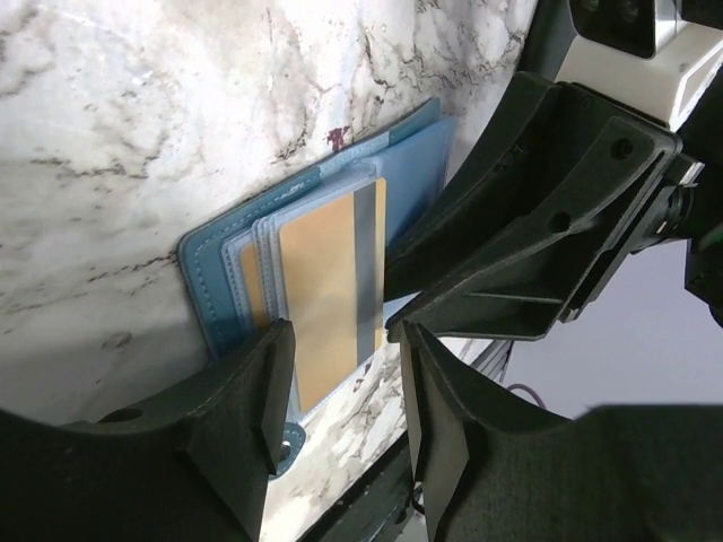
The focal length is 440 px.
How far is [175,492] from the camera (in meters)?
0.06

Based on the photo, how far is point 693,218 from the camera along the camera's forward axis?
0.744 feet

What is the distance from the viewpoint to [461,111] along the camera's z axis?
0.846ft

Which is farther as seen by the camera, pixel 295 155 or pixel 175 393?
pixel 295 155

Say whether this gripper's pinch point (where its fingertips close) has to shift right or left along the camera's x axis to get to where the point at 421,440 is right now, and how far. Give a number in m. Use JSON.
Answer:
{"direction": "right", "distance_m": 0.021}

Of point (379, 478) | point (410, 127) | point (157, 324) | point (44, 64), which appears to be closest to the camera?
point (44, 64)

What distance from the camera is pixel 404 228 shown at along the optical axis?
212 millimetres

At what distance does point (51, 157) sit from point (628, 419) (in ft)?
0.33

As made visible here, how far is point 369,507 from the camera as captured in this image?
34.2cm

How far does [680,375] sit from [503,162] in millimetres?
635

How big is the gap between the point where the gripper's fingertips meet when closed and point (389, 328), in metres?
0.04

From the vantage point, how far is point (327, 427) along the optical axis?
228 millimetres

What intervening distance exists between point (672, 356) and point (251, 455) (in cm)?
72.5

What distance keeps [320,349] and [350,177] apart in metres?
0.07

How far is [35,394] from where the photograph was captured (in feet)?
0.31

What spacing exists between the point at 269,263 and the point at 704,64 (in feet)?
0.58

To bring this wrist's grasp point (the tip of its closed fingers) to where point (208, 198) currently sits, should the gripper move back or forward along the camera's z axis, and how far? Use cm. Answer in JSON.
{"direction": "back", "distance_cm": 3.1}

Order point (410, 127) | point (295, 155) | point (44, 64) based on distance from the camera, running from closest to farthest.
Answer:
point (44, 64) < point (295, 155) < point (410, 127)

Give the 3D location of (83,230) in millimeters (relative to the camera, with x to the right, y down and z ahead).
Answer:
(-60, -10, 92)

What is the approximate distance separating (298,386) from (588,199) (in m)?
0.13

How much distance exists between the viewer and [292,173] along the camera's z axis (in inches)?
5.71

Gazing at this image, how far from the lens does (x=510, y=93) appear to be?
7.61 inches

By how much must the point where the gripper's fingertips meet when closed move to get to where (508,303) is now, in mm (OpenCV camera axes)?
(73, -7, 55)

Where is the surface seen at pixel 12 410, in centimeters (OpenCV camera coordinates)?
(-7.3, 2.8, 9.1)

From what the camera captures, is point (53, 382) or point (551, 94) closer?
point (53, 382)

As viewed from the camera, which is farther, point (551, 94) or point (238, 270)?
point (551, 94)

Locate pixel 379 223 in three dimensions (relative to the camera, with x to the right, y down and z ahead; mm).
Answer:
(5, -21, 178)
